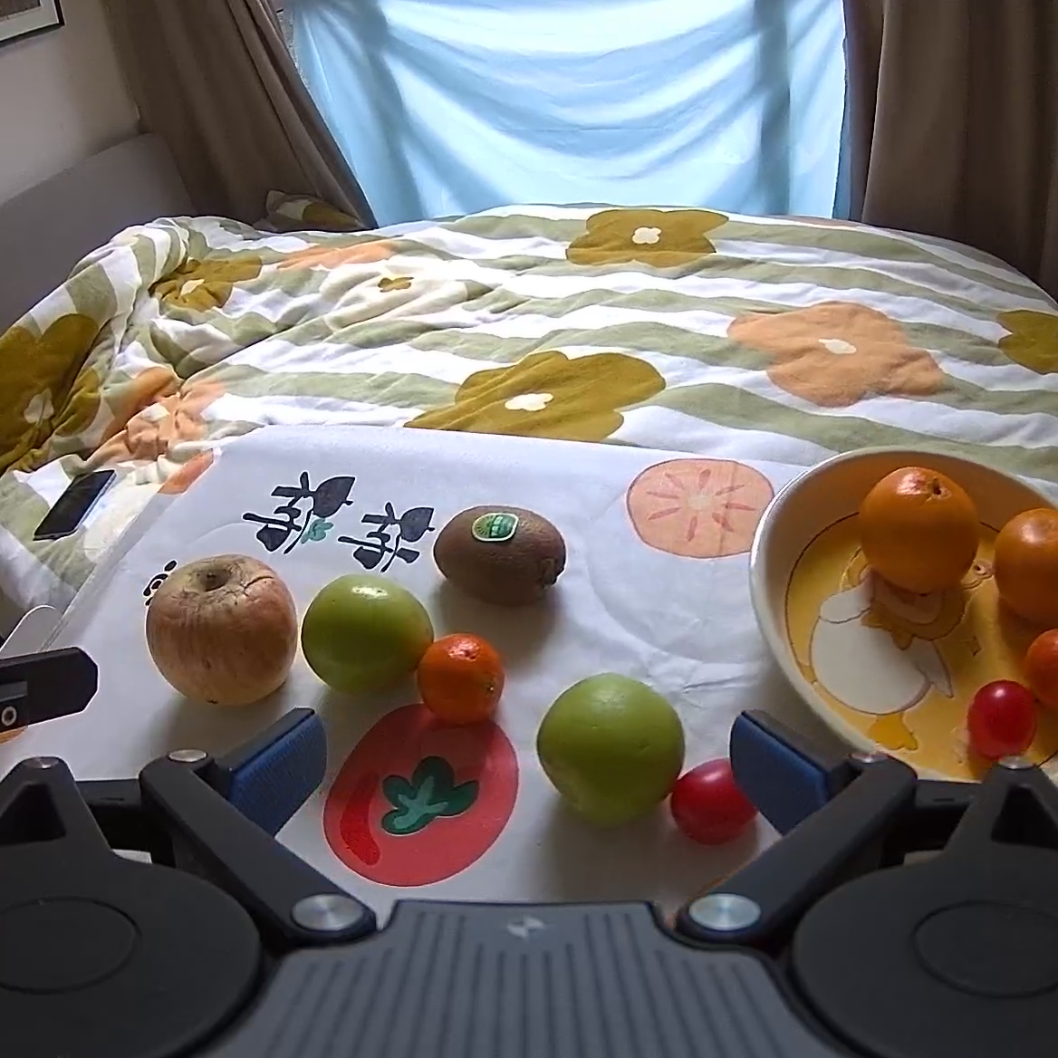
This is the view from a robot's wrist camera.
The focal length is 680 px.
Which way, left or right, should the bowl at column 777, row 580 be dragged across the image to reach the kiwi? Return JSON. -> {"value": "left"}
I'm trying to figure out the layout here. Is the kiwi on the left or the right of the cherry tomato at column 714, row 800 in the photo? Return JSON. -> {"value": "left"}
which direction does the bowl at column 777, row 580 need to be dragged to reach the green apple, right or left? Return JSON. -> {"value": "left"}
To reach the bowl at column 777, row 580 in this image, which way should the green apple go vertically? Return JSON. -> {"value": "up"}
Answer up or down. In the frame, which way is the kiwi from the green apple? Return JSON. -> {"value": "up"}
Is the green apple narrow enough to be grasped by fingers that can open only to 7 centimetres? Return JSON. -> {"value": true}
Does the width of the kiwi exceed 11 centimetres? Return JSON. -> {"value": false}
